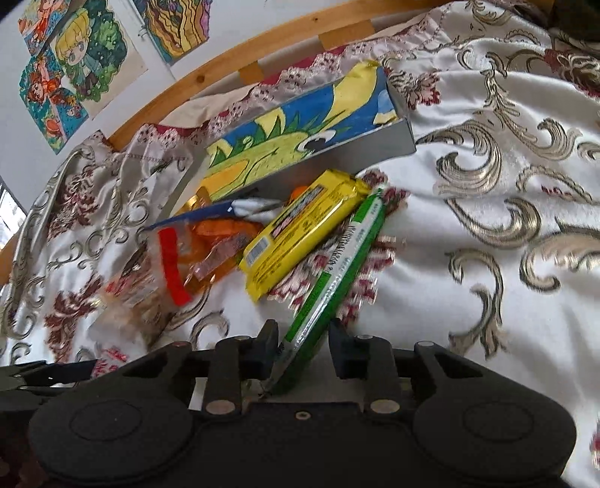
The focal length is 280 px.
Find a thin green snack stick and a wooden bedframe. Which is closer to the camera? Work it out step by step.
Thin green snack stick: at (299, 346), depth ≈ 13.4 cm
Wooden bedframe: at (347, 22), depth ≈ 42.1 cm
Comparison: 13.4 < 42.1
Closer to the camera: thin green snack stick
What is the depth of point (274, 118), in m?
0.446
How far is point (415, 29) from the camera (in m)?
0.358
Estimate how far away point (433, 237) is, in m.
0.156
